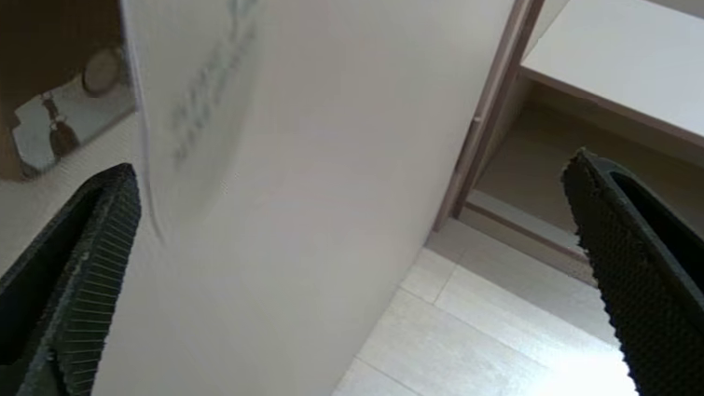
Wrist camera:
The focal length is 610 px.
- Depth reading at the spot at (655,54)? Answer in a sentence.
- The distance between the lens and the spot at (655,54) is 117.3cm.
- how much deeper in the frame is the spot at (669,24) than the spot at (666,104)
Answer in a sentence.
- Relative to the camera, the spot at (669,24) is deeper than the spot at (666,104) by 19.1cm.
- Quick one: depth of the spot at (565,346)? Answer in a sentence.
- The range from the camera to the spot at (565,346) is 113.7cm.
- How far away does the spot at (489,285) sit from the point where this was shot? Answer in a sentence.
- Judging by eye, the spot at (489,285) is 119.9cm from the camera.
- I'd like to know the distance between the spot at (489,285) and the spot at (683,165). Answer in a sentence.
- Measured in 3D, the distance from the spot at (489,285) to the spot at (683,165) is 58.4cm.
